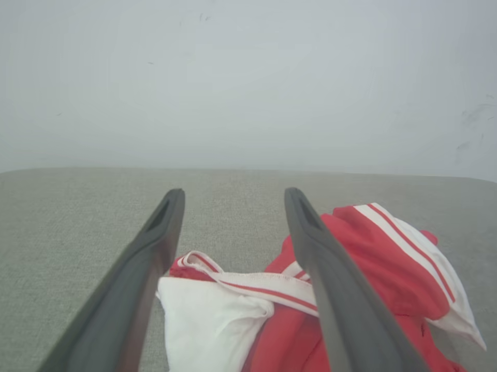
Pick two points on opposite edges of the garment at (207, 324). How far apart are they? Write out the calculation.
Physical size ≈ 7.6 cm
Edges: (165, 324), (262, 324)
Size in the image = 262 - 165 = 97 px
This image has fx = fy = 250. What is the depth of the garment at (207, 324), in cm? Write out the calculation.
Distance = focal length · physical size / size in the image = 250 · 7.6 / 97 = 19.6 cm
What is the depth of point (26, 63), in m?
0.487
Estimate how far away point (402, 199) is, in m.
0.427
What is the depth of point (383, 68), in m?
0.573
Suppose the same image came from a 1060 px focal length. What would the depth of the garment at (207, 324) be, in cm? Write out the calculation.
Distance = focal length · physical size / size in the image = 1060 · 7.6 / 97 = 83.1 cm
